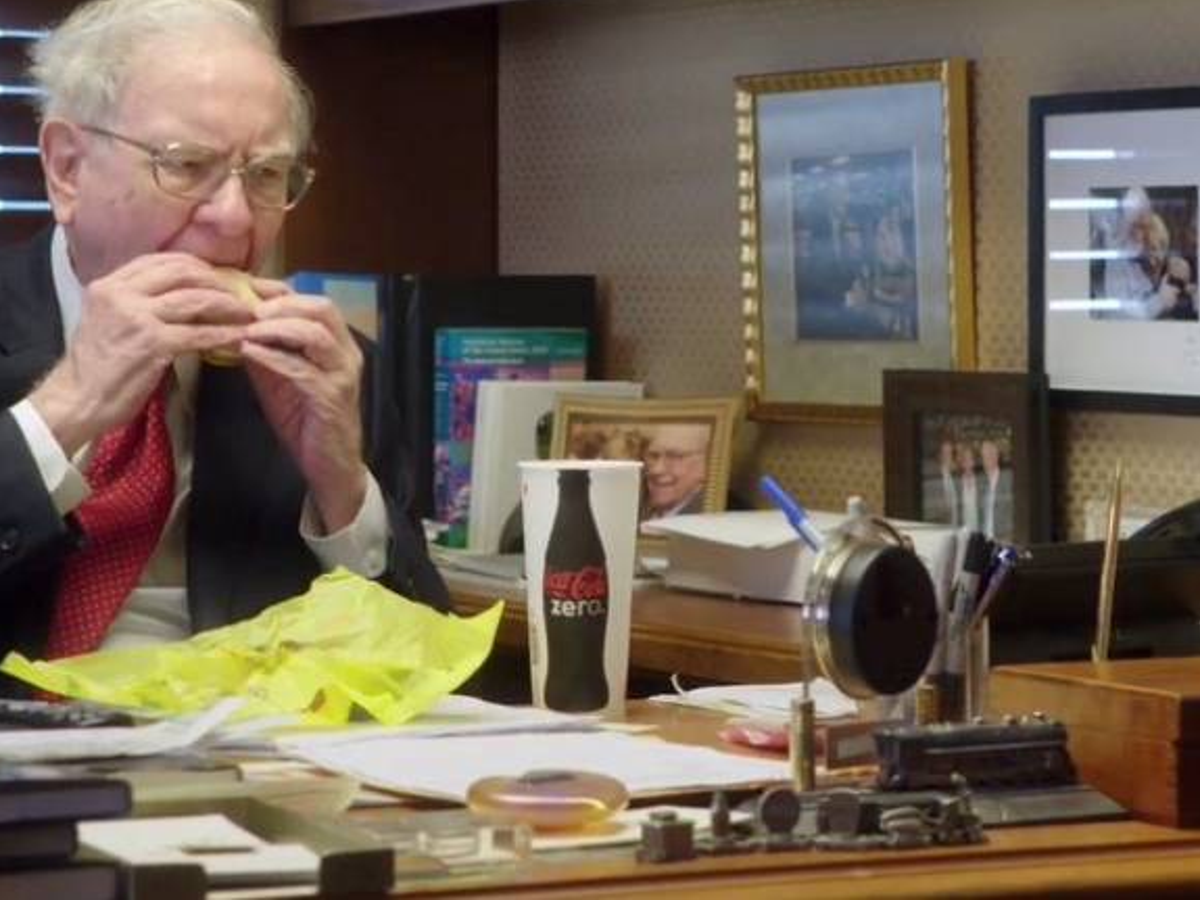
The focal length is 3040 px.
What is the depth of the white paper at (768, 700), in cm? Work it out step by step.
Edge pixels: (662, 702), (852, 698)
Real size ≈ 13.5 cm
Size in pixels = √((852 - 662)² + (702 - 698)²) = 190 px
Distance = focal length · real size / size in pixels = 3040 · 13.5 / 190 = 216.0 cm
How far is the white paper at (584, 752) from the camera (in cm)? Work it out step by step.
Edge pixels: (327, 770), (780, 761)
Real size ≈ 26.7 cm
Size in pixels = √((780 - 327)² + (770 - 761)²) = 453 px
Distance = focal length · real size / size in pixels = 3040 · 26.7 / 453 = 179.2 cm
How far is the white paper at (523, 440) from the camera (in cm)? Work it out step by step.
Edge pixels: (627, 381), (468, 551)
Real size ≈ 27.3 cm
Size in pixels = √((627 - 468)² + (551 - 381)²) = 233 px
Distance = focal length · real size / size in pixels = 3040 · 27.3 / 233 = 356.2 cm
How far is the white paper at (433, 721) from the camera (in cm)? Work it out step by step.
Edge pixels: (268, 744), (598, 718)
Real size ≈ 21.9 cm
Size in pixels = √((598 - 268)² + (744 - 718)²) = 331 px
Distance = focal length · real size / size in pixels = 3040 · 21.9 / 331 = 201.1 cm
